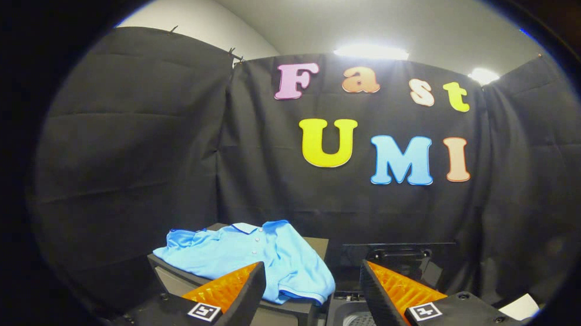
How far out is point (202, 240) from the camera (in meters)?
0.397

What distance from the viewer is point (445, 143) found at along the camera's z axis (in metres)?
0.843

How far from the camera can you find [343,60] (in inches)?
41.97

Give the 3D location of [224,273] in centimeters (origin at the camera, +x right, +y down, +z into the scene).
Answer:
(-12.7, 21.8, 27.6)

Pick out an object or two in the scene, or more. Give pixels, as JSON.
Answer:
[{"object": "light-blue polo shirt", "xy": [257, 257]}]

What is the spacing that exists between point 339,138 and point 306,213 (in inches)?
20.04

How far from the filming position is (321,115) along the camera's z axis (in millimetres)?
1071

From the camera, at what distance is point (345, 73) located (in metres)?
1.057

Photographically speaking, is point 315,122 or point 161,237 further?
point 315,122

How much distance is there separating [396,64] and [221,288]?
142.8 cm

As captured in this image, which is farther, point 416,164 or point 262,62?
point 262,62

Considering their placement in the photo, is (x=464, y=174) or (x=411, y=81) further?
(x=411, y=81)

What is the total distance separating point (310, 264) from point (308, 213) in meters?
0.707

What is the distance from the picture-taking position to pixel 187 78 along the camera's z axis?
88.3 cm

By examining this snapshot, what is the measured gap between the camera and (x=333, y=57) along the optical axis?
108.3 cm

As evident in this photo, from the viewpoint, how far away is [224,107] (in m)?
1.146

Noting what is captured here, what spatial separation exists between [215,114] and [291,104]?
1.506ft

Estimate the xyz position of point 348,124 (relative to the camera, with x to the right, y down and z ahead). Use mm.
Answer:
(313, -259, 1029)
